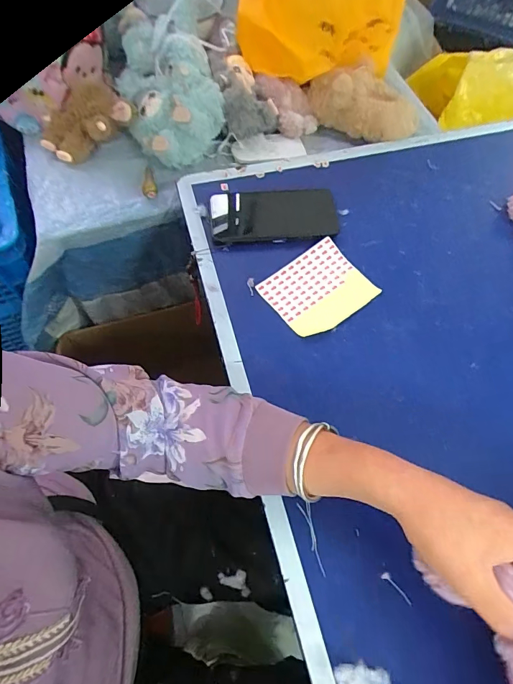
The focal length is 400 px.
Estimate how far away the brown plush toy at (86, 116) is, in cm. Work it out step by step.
Opposite edges: (110, 86), (47, 151)
Real size ≈ 12.5 cm
Apparent size = √((110 - 47)² + (151 - 86)²) = 91 px
Distance = focal length × real size / apparent size = 400 × 12.5 / 91 = 54.9 cm
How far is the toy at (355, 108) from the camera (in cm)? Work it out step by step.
Opposite edges: (309, 105), (412, 105)
Real size ≈ 15.8 cm
Apparent size = 412 - 309 = 103 px
Distance = focal length × real size / apparent size = 400 × 15.8 / 103 = 61.4 cm
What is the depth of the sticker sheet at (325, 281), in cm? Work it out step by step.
Opposite edges: (280, 318), (353, 265)
Real size ≈ 11.0 cm
Apparent size = √((353 - 280)² + (318 - 265)²) = 90 px
Distance = focal length × real size / apparent size = 400 × 11.0 / 90 = 48.9 cm
